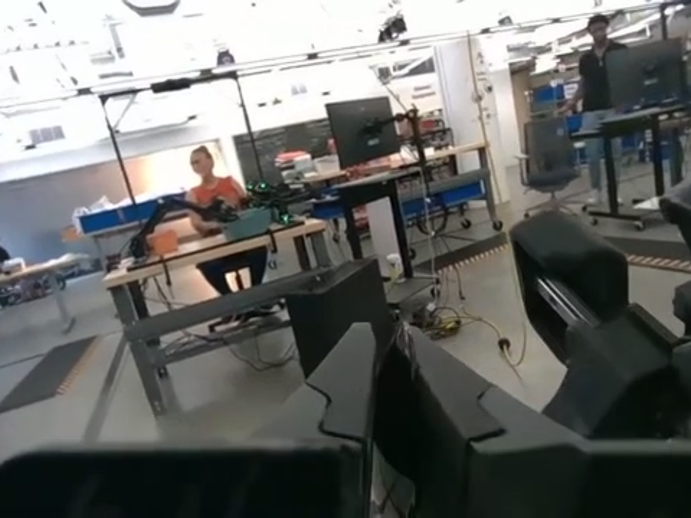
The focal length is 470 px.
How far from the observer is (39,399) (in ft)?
10.29

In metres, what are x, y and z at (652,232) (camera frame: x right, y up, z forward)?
(2.453, 0.212, 3.712)

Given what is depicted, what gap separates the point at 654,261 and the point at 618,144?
5.124 ft

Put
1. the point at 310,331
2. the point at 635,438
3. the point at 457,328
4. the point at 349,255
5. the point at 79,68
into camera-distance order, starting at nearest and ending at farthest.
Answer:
1. the point at 635,438
2. the point at 310,331
3. the point at 457,328
4. the point at 349,255
5. the point at 79,68

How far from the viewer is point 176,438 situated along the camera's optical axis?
90.13 inches

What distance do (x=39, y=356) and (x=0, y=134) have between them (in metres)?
2.29

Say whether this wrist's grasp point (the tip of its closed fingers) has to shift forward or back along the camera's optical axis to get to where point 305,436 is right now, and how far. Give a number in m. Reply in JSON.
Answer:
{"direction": "back", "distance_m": 0.052}

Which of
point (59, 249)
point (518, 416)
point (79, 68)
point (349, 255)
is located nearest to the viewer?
point (518, 416)

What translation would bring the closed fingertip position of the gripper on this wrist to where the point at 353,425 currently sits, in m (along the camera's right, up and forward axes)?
(-0.008, -0.002, -0.048)

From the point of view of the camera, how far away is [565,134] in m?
4.54

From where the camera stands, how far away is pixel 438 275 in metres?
3.77

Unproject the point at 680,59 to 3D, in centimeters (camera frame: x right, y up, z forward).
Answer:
(262.6, 156.5, 365.4)

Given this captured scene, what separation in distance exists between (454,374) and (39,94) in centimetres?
549.9

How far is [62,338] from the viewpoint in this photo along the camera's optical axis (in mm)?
4364

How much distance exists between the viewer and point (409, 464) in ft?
0.28

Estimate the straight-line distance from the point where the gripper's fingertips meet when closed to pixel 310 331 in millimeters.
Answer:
2252

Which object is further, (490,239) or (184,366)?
(490,239)

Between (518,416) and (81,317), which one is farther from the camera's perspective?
(81,317)

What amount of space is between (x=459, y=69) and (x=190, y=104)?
293.5cm

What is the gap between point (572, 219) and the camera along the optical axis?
0.605 feet

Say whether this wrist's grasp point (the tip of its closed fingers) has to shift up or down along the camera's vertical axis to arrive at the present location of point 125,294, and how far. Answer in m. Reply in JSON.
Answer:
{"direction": "down", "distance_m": 0.177}

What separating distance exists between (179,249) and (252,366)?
0.85 m

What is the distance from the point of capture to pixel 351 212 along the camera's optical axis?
10.728 feet

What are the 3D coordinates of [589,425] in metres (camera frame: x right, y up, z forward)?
(0.069, -0.047, 0.132)

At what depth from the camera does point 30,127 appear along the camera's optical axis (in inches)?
182.29

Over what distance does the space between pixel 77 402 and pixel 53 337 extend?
6.186ft
